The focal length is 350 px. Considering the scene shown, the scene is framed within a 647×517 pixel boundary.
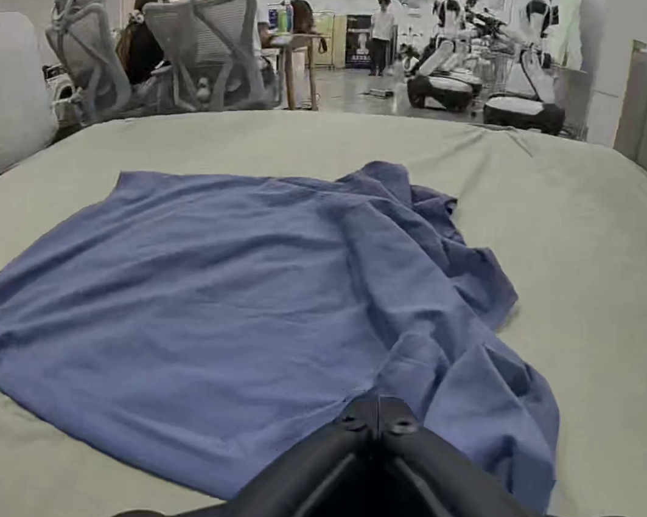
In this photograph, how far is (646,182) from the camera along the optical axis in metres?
0.562

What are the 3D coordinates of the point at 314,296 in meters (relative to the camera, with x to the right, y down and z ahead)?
(-0.008, 0.035, 0.320)

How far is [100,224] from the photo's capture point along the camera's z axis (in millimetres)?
458

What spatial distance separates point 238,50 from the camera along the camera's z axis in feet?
4.217

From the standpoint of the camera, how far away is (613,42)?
67.77 inches

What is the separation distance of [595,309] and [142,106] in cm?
198.2

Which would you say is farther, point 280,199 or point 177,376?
point 280,199

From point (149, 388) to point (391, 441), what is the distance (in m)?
0.223

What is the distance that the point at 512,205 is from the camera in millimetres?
467

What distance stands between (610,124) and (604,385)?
3.170m

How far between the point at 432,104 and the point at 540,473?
3.809 meters

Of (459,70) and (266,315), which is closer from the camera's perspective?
(266,315)

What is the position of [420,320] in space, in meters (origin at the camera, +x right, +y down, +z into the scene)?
(0.075, 0.049, 0.263)

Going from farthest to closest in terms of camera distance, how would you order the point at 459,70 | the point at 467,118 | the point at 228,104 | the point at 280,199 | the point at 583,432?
the point at 459,70 → the point at 467,118 → the point at 228,104 → the point at 280,199 → the point at 583,432

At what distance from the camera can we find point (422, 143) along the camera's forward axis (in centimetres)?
72.3

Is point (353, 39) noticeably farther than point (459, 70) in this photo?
Yes

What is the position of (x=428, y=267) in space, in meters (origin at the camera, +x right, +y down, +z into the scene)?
(0.096, 0.009, 0.309)

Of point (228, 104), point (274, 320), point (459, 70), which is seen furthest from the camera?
point (459, 70)

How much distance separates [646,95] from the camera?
23.04 inches

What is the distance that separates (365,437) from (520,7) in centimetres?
321.9

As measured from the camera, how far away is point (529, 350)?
25.1 centimetres

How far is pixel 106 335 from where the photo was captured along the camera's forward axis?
27.9 centimetres

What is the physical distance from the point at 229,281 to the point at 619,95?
329.4 cm
